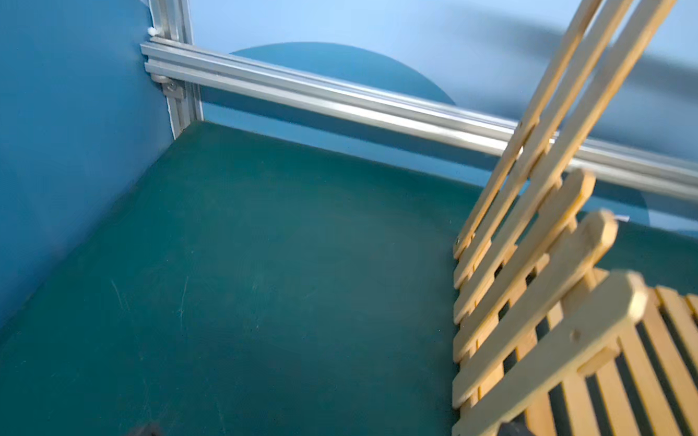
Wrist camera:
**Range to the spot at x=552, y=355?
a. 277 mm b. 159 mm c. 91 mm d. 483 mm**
b

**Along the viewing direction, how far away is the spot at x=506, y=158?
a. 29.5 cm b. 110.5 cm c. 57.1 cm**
a

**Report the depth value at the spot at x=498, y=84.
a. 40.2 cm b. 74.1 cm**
a

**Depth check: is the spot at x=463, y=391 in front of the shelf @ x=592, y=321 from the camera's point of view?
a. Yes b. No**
b

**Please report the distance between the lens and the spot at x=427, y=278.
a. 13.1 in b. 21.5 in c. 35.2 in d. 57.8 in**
a

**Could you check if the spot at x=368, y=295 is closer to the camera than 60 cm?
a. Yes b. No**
a

